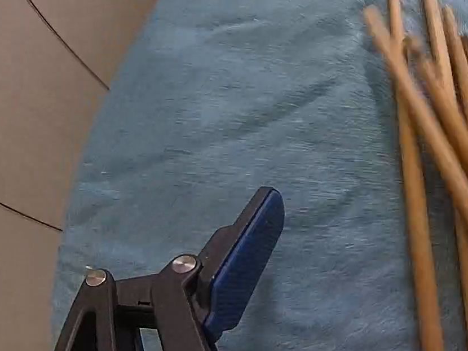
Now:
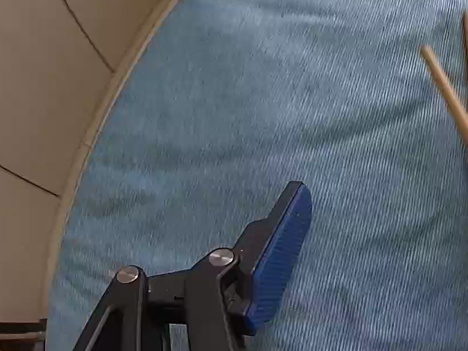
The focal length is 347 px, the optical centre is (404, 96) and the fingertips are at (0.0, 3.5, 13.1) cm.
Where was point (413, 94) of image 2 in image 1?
[327, 74]
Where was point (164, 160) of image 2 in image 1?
[124, 168]
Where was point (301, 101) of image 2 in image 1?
[224, 100]
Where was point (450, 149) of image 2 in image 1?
[368, 119]
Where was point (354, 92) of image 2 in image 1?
[270, 83]
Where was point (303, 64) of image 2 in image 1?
[227, 67]
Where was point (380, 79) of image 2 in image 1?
[295, 66]
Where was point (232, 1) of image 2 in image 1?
[172, 29]
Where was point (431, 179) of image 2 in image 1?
[345, 153]
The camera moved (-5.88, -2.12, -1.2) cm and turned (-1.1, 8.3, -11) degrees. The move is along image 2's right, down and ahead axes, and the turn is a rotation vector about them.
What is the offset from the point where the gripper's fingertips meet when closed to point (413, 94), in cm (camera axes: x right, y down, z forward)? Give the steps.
Match in image 1: (327, 74)
Lens distortion: small
With the camera's turn undone = (327, 74) rotated by (1.1, -8.3, 11) degrees = (279, 46)
Shift in x = 279 - 413 = -134 px
Pixels from centre = 279 - 404 = -125 px
Depth = (focal length · move right - pixels from centre · move ahead) / shift = (347 · (-5.88) - (-125) · (-1.2)) / (-134) = (-2040.36 - 150) / (-134) = -2190.36 / (-134) = 16.3 cm
Right of the camera = (x - centre x) · depth / focal length = (413 - 404) · 16.3 / 347 = 0.4 cm
Down from the camera = (y - centre y) · depth / focal length = (94 - 96) · 16.3 / 347 = -0.1 cm
From the fingertips = (right, down, depth) - fingertips = (0.4, -0.1, 16.3) - (0.0, 3.5, 13.1) = (0.4, -3.6, 3.2) cm
Is that point where the fingertips would close? no
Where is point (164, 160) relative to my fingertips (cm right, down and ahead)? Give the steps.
Match in image 1: (124, 168)
Lens distortion: too large to triangulate
Estimated depth ≈ 11.5 cm
Right of the camera ≈ -9.8 cm
Down from the camera ≈ 2.6 cm
From the fingertips = (right, down, depth) - fingertips = (-9.8, 2.6, 11.5) - (0.0, 3.5, 13.1) = (-9.8, -0.9, -1.6) cm
Is that point where the fingertips would close? no
